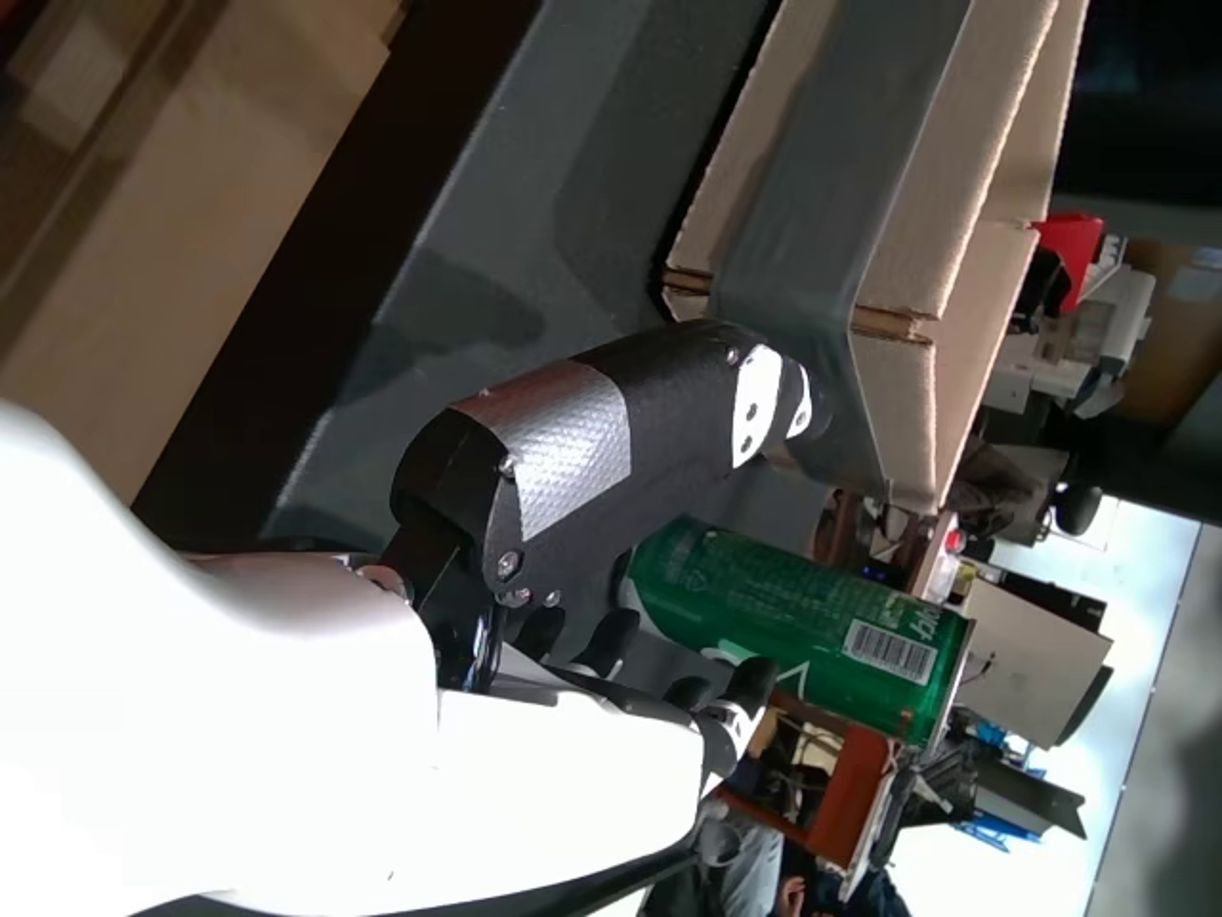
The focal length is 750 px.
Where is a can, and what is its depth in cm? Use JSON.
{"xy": [802, 621], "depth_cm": 26.6}
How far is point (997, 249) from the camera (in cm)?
42.7
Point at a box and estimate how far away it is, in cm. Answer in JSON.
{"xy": [898, 211], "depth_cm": 22.3}
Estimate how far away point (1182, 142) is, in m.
2.607
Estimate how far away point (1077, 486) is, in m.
3.060
